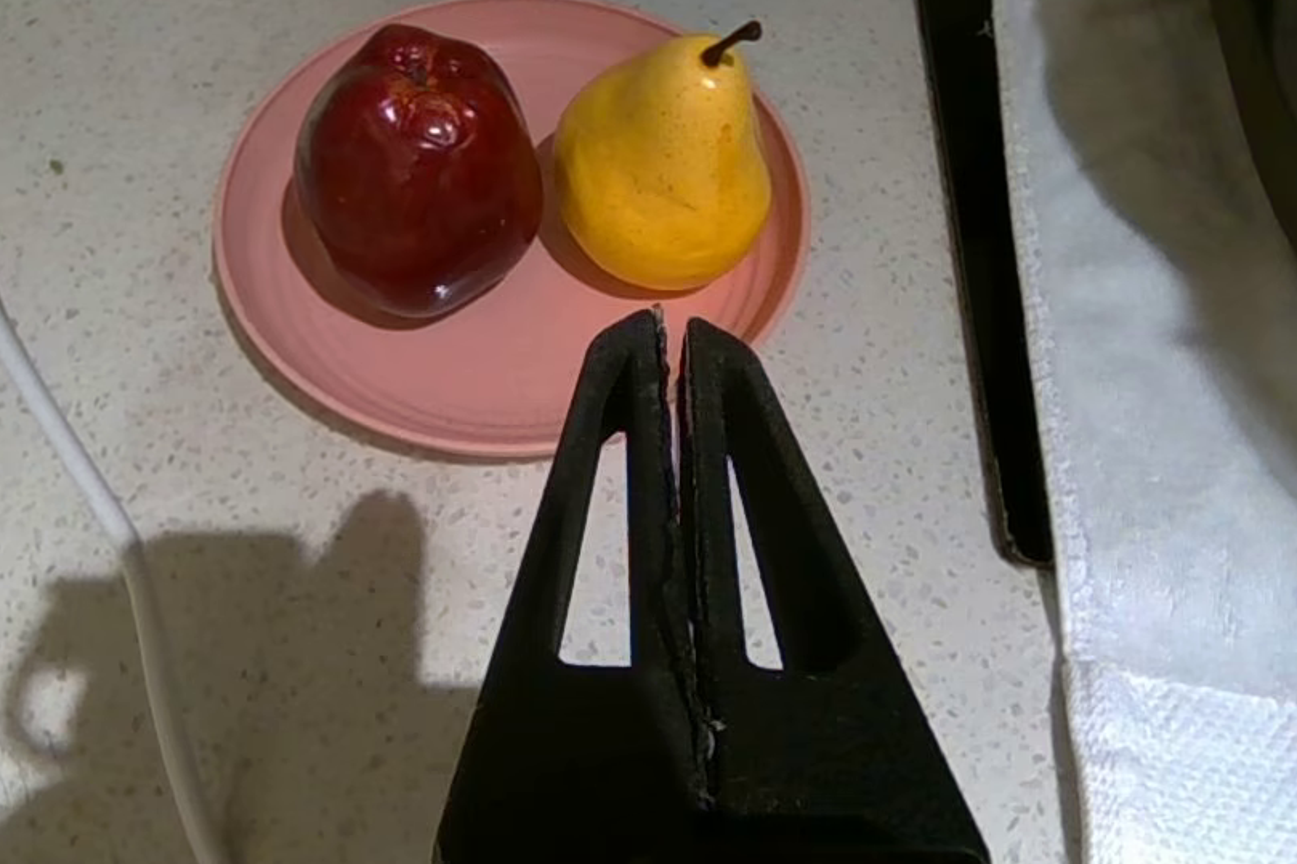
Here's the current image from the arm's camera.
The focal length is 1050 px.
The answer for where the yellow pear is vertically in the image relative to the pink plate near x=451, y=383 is up.
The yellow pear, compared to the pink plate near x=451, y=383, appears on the right side in the image.
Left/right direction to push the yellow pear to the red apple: left.
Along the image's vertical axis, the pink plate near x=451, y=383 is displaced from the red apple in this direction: down.
